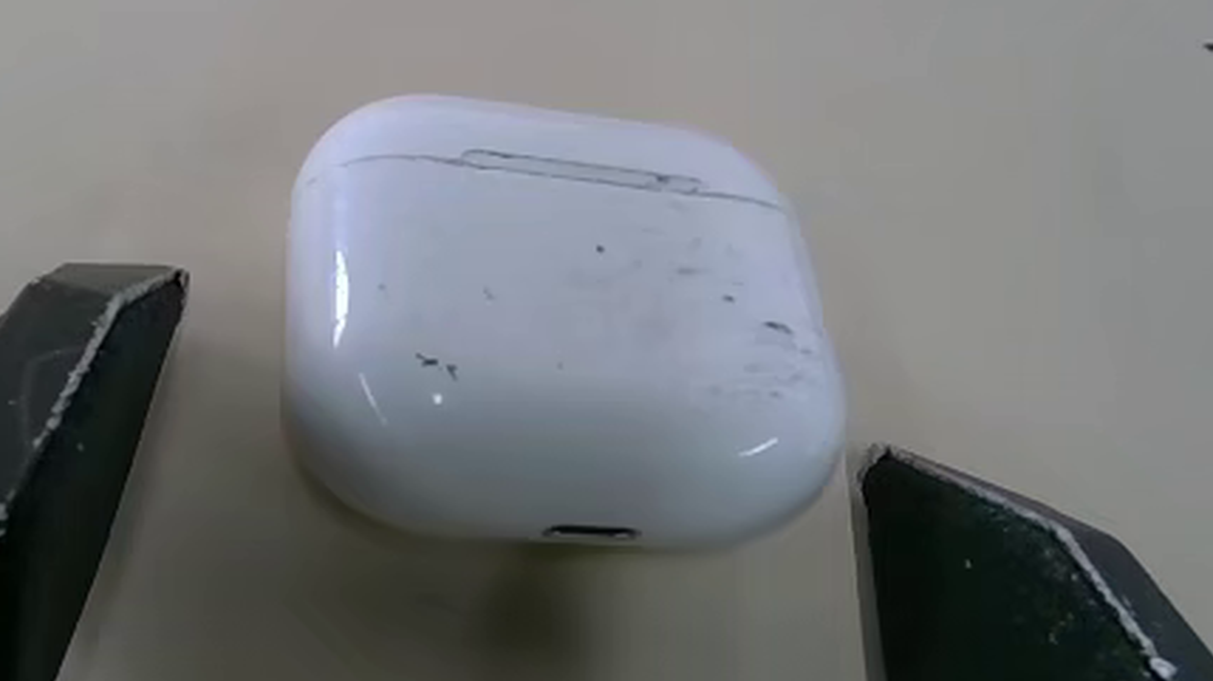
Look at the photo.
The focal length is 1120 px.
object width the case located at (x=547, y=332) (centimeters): 4.6
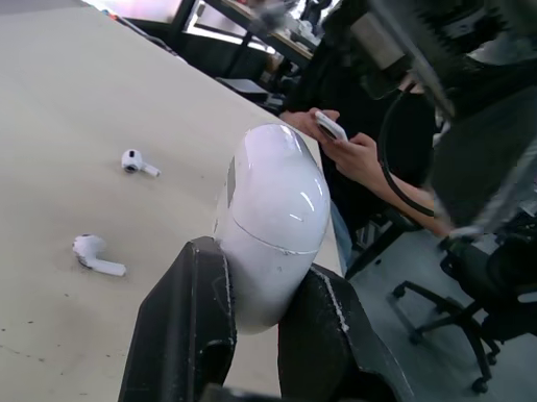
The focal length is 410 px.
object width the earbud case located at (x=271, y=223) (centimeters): 2.1
